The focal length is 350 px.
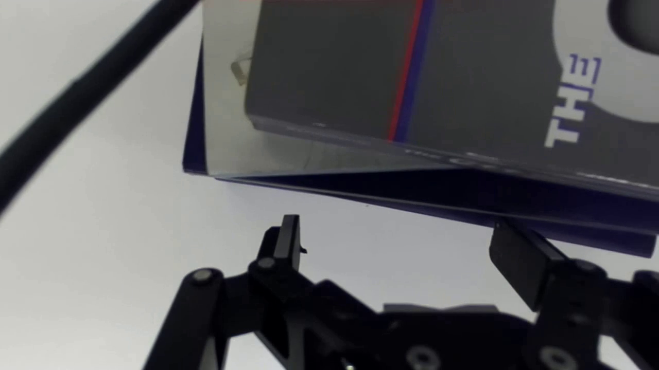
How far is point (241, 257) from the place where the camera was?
0.670 ft

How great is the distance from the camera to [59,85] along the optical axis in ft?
0.679

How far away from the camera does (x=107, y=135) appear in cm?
20.7

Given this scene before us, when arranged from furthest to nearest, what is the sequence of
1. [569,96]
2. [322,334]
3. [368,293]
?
[368,293] → [569,96] → [322,334]

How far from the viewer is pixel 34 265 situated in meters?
0.208

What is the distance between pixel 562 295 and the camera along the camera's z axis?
93 mm

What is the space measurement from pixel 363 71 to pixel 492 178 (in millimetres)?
70

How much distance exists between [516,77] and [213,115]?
0.340 ft

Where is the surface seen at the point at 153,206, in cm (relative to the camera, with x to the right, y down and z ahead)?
(-10.0, 1.3, 20.6)

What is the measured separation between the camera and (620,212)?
13.7 centimetres

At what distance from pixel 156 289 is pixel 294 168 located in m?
0.130

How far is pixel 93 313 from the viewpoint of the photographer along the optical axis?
207 mm

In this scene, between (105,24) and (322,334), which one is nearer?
(322,334)

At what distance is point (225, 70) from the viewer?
132 mm

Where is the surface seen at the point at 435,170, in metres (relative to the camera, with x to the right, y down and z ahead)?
(0.044, -0.006, 0.139)

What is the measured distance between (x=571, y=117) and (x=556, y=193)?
0.139ft

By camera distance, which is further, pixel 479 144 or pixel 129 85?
pixel 129 85

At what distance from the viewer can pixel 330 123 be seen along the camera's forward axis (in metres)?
0.108

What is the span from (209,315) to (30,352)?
0.647 ft

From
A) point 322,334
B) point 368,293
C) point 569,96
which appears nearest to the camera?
point 322,334

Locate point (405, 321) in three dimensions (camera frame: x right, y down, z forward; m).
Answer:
(0.020, 0.033, 0.085)
